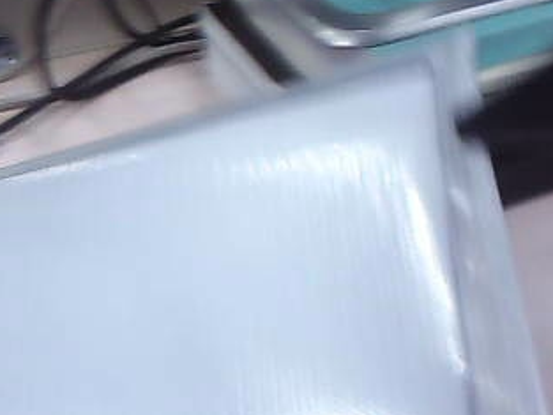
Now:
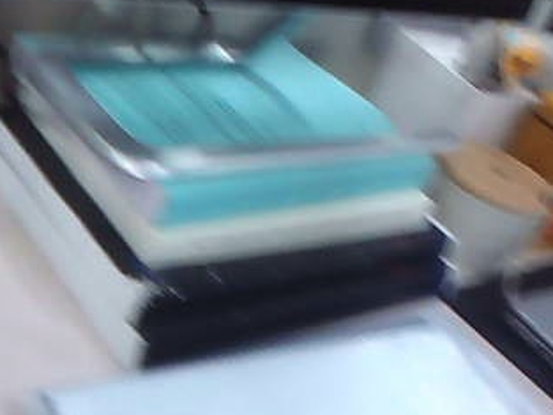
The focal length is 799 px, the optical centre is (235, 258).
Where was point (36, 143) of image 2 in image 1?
[249, 34]
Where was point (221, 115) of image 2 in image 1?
out of view
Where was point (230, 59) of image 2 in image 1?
out of view
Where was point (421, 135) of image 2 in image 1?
out of view
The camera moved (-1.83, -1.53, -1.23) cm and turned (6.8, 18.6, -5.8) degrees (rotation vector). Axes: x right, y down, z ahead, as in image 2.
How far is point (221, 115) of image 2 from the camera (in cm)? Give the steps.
Same point in image 1: out of view, so can't triangulate
Depth: about 52.9 cm
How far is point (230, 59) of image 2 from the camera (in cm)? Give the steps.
Same point in image 1: out of view, so can't triangulate
Depth: about 60.6 cm
